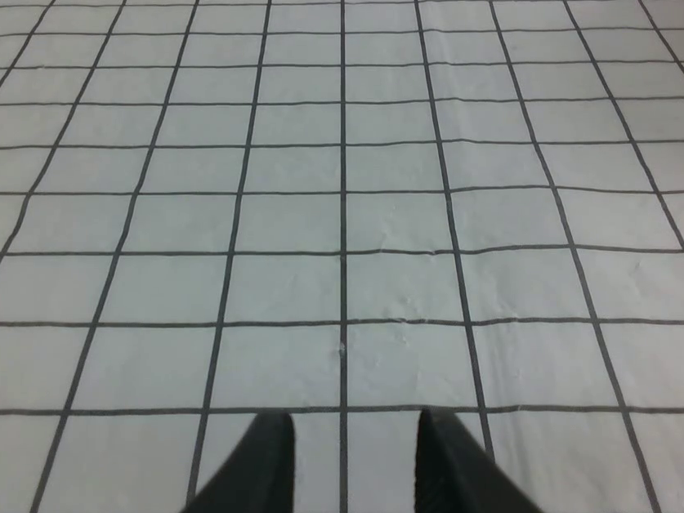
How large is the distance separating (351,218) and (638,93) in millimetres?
188

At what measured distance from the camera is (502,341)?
0.881ft

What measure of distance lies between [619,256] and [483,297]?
0.208 feet

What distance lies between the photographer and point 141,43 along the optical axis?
43.9cm

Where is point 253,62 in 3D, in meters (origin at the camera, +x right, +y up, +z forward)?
(-0.050, 0.111, 0.424)

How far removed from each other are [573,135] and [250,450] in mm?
311

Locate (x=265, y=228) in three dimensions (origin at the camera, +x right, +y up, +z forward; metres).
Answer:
(-0.033, 0.012, 0.314)

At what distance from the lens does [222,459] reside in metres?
0.230

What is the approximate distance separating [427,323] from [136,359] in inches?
4.19

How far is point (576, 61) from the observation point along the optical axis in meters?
0.426

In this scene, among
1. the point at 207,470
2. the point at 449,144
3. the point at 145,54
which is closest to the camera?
the point at 207,470

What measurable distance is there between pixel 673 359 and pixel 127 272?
207mm

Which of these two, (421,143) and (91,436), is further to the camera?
(421,143)

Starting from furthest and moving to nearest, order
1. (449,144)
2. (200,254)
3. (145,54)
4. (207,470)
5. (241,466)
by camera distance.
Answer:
1. (145,54)
2. (449,144)
3. (200,254)
4. (207,470)
5. (241,466)

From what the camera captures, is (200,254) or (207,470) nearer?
(207,470)

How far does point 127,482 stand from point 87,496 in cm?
1.2

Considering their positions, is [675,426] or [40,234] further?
[40,234]

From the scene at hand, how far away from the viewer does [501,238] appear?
311mm

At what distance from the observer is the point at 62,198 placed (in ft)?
1.075

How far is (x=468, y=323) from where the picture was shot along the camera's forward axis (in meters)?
0.274

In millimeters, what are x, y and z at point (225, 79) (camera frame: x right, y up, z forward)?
(-64, 97, 408)

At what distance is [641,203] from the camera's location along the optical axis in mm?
330

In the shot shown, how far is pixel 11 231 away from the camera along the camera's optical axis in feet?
1.018
